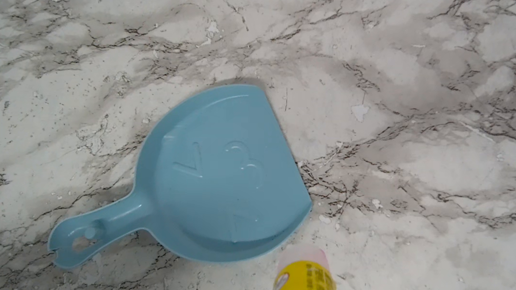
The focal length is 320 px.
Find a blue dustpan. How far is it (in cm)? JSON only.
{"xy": [219, 197], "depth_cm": 28.8}
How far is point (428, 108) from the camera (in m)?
0.292
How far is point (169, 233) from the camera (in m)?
0.269
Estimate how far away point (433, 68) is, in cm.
29.8
